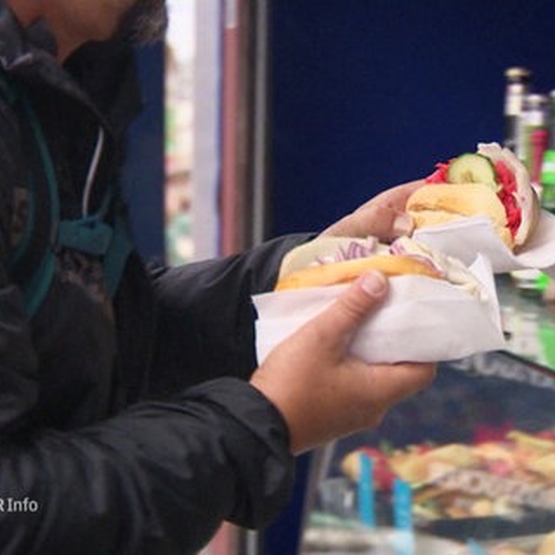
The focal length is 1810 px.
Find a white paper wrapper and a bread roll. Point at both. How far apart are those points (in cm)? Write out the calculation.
White paper wrapper: at (398, 321), depth ~ 144.8 cm
Bread roll: at (356, 271), depth ~ 147.3 cm
Offset across the image ~ 5.3 cm
Depth offset = 147.3 - 144.8 = 2.5 cm
Straight-line distance = sqrt(offset across the image**2 + depth offset**2) = sqrt(5.3**2 + 2.5**2) = 5.9 cm
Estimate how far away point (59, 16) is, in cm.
152.0
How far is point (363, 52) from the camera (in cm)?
274.5
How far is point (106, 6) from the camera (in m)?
1.532
